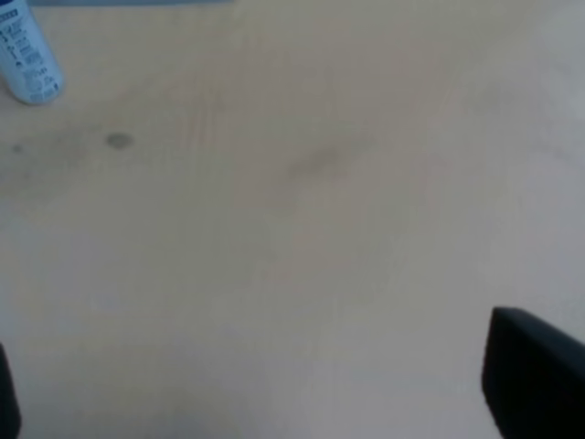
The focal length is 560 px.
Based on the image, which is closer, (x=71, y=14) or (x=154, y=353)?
(x=154, y=353)

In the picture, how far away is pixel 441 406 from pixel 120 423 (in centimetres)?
20.7

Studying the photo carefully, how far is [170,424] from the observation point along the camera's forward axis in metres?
0.362

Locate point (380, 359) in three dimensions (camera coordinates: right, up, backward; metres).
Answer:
(0.056, -0.087, -0.382)

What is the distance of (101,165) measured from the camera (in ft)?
1.598

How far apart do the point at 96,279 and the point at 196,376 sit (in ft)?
0.370

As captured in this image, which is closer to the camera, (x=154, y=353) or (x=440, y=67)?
(x=154, y=353)

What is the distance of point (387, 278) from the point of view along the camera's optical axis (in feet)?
1.369

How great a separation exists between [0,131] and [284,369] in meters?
0.346

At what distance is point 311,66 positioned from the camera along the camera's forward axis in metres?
0.551

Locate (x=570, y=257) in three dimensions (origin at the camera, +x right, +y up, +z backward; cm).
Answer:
(20.4, -2.0, -42.2)

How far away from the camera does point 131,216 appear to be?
1.496 feet

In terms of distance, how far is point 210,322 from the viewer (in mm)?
401

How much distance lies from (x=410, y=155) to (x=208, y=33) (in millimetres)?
255

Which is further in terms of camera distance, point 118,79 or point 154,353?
point 118,79

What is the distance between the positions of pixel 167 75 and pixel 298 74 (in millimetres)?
127

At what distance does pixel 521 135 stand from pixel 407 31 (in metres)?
0.169

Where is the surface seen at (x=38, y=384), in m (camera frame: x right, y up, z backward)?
(-0.173, -0.103, -0.380)

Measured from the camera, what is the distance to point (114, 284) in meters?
0.421

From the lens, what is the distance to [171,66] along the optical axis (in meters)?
0.556

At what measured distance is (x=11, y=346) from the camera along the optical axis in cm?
39.6
